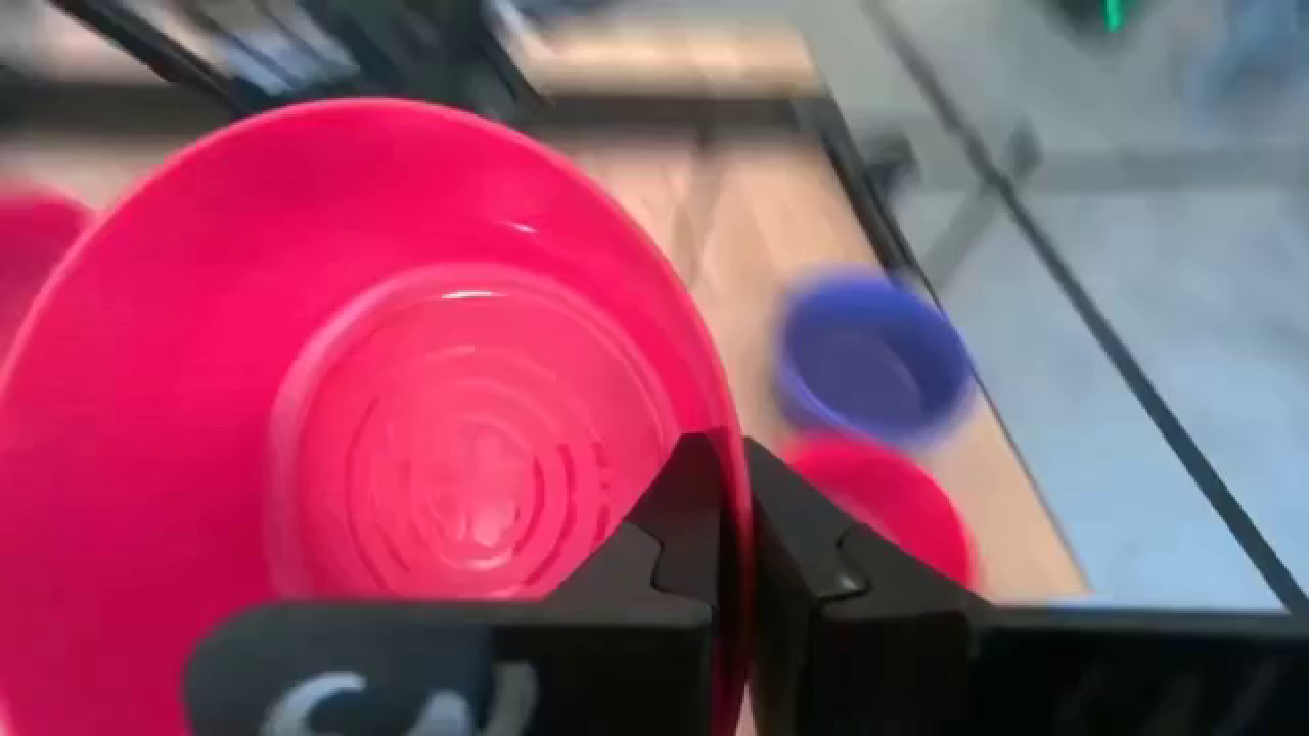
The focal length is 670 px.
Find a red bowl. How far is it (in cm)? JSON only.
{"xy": [874, 483], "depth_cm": 42.8}
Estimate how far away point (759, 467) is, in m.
0.093
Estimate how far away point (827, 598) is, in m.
0.060
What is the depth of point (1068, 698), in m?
0.038
